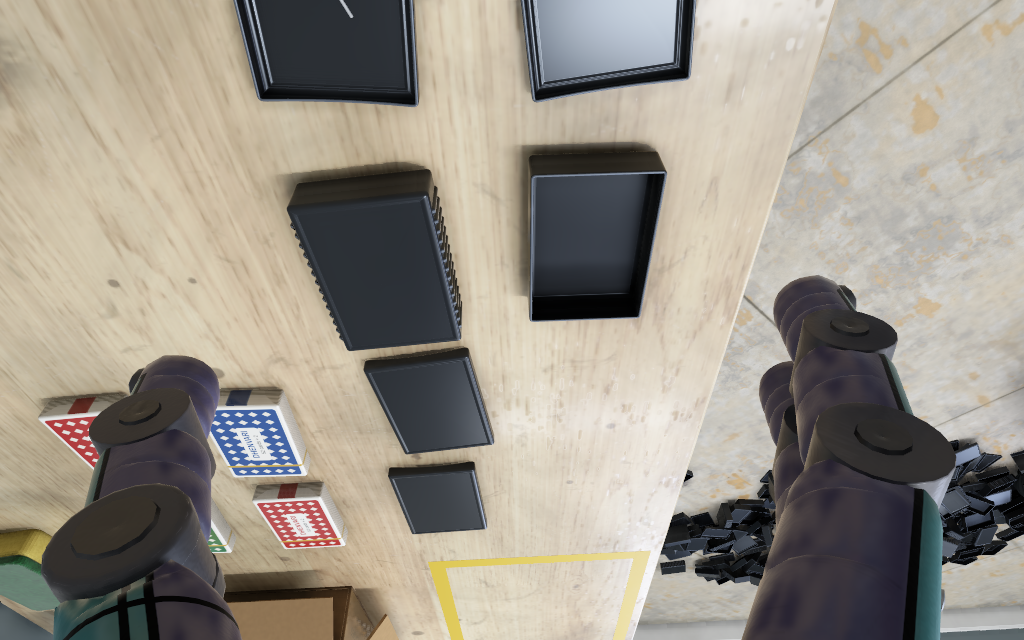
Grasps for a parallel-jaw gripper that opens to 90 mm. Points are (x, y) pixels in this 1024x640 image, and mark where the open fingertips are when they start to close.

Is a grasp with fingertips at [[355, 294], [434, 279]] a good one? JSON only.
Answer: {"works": false, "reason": "too_narrow"}

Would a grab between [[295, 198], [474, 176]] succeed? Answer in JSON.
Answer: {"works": false, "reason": "off_balance"}

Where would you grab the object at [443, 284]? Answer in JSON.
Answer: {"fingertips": [[305, 268], [467, 252]]}

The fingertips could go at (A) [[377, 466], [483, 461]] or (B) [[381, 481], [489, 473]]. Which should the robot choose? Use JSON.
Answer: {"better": "B", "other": "off_balance"}

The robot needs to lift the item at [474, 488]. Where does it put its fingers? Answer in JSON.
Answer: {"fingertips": [[389, 500], [493, 493]]}

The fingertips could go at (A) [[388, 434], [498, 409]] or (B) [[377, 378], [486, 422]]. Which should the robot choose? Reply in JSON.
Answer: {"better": "A", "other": "too_narrow"}

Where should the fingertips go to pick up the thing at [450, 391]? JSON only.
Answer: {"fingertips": [[372, 409], [497, 393]]}

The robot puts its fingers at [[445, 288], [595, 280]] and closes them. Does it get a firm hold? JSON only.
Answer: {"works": false, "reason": "blocked"}

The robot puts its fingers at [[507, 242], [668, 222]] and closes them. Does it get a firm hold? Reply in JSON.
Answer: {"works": true}

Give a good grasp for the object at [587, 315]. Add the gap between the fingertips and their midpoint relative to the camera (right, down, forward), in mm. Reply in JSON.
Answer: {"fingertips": [[507, 238], [667, 233]], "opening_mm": 86, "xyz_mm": [41, -45, 316]}

